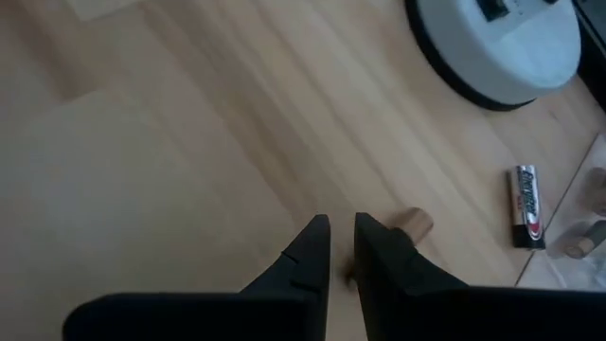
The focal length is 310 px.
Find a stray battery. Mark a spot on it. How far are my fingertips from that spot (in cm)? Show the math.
Where the fingertips would meet: at (334, 223), depth: about 10.9 cm
Stray battery: at (526, 227), depth: about 17.6 cm
Ahead = object depth - fingertip depth = 17.6 - 10.9 = 6.7 cm
Right of the fingertips: about 11.8 cm
Down from the fingertips: about 1.4 cm
Straight-line distance = sqrt(ahead^2 + right^2 + down^2) = sqrt(6.7^2 + 11.8^2 + 1.4^2) = 13.6 cm
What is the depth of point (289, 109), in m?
0.146
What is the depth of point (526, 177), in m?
0.184
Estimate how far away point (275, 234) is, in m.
0.129
